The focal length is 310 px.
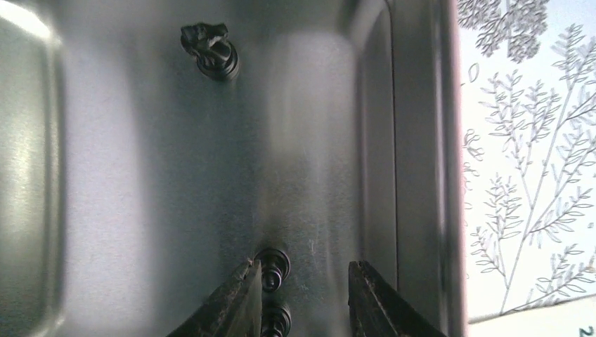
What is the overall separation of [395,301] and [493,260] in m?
0.109

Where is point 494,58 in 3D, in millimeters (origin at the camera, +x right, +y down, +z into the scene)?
(95, -53, 147)

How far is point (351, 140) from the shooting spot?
137mm

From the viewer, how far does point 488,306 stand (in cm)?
14.3

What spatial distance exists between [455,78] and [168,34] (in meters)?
0.118

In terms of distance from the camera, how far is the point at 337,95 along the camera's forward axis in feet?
0.451

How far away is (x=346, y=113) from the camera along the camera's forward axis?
0.137 m

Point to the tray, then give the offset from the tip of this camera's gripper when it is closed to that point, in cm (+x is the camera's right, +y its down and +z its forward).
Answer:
[415,140], offset (4.2, -4.5, 1.9)

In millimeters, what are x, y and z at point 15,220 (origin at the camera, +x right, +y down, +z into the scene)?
(-121, 23, 129)

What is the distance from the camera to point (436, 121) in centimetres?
9.6

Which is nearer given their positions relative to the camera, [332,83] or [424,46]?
[424,46]

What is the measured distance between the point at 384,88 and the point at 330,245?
0.075 m

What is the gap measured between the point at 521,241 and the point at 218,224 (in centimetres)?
14.4

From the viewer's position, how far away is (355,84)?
138 millimetres

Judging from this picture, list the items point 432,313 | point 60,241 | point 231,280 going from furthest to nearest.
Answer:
point 60,241, point 432,313, point 231,280

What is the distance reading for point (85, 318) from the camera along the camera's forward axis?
0.132 meters

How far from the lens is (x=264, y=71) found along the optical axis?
0.447ft
